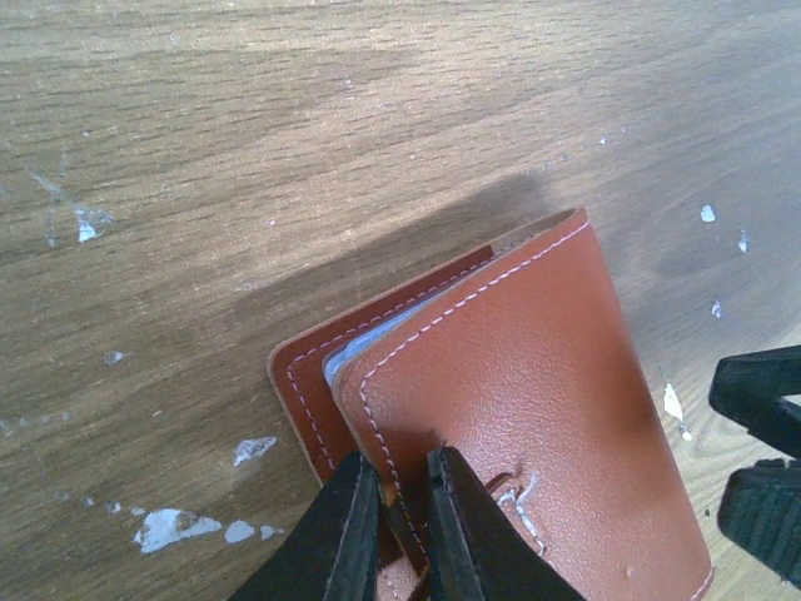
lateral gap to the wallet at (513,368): 2 centimetres right
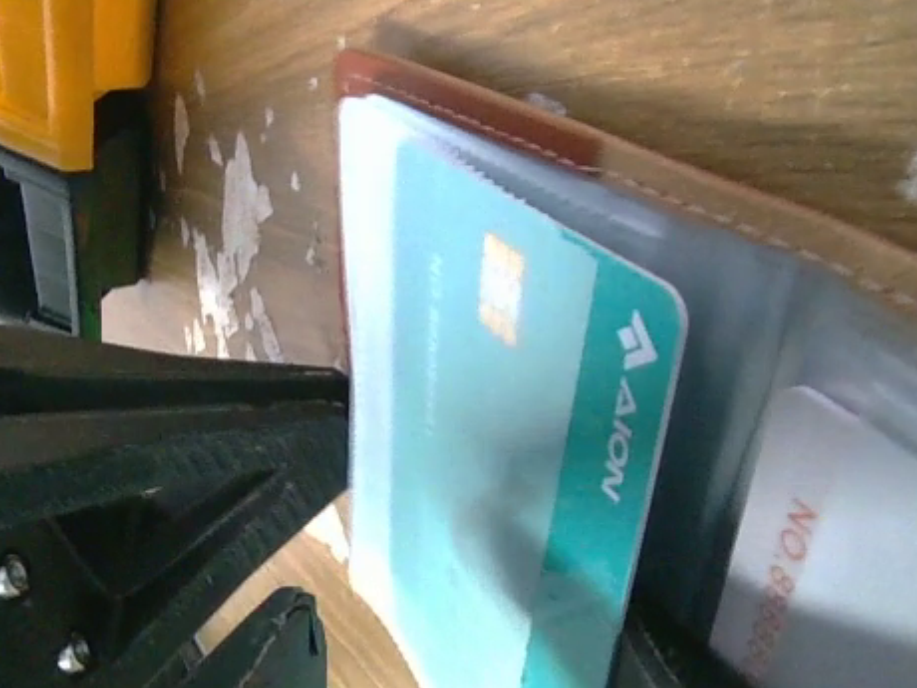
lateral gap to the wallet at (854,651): 3 centimetres right
